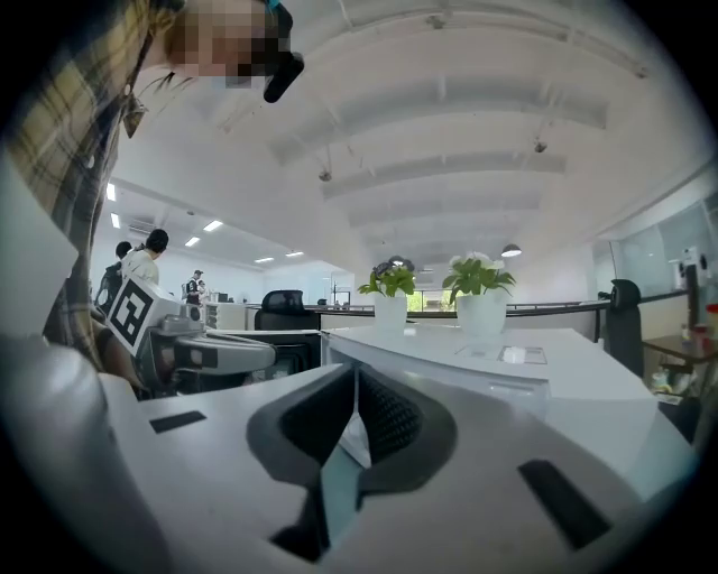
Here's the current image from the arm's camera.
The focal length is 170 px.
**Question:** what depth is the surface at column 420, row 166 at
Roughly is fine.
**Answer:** Roughly 2.80m from the viewpoint.

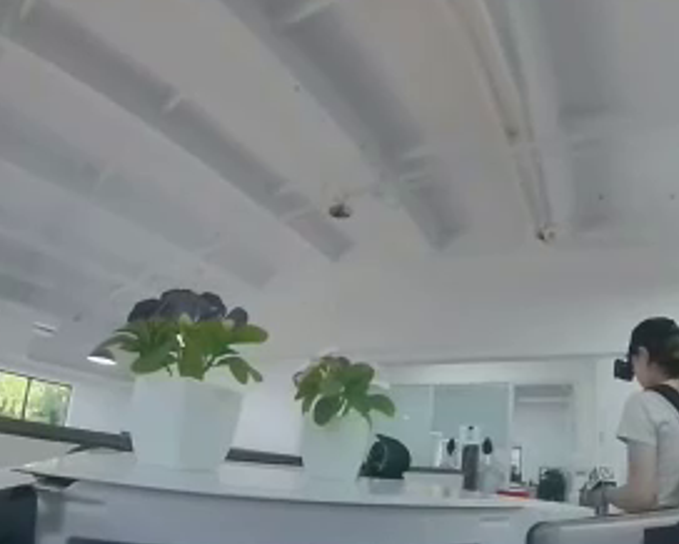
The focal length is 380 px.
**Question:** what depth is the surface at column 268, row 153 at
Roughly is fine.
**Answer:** Roughly 3.60m from the viewpoint.

